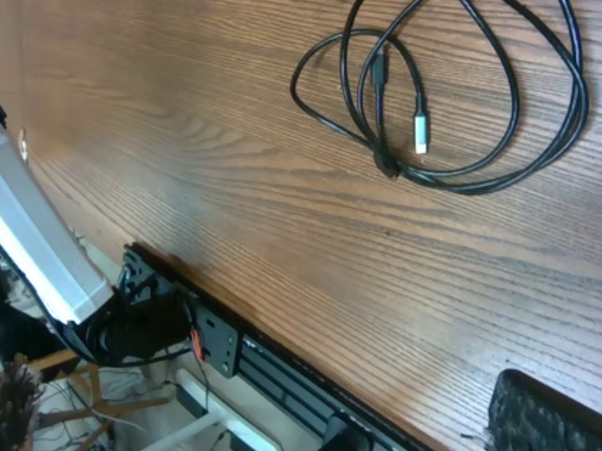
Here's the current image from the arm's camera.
[request] Guess how far the surface at x=571, y=68 is from the lens.
[A] 5.4 inches
[B] 2.5 inches
[C] 11.4 inches
[D] 1.2 inches
[reply] C
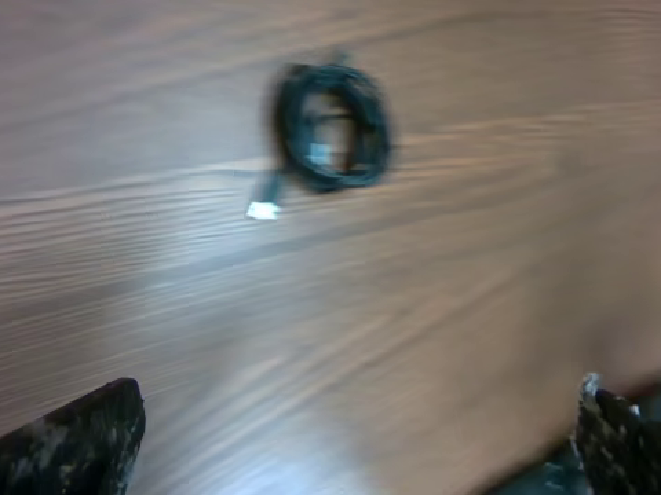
[request] Guess how far the surface at x=18, y=201 is from the lens.
[A] 12.4 inches
[B] 22.0 inches
[C] 7.0 inches
[D] 39.0 inches
[reply] A
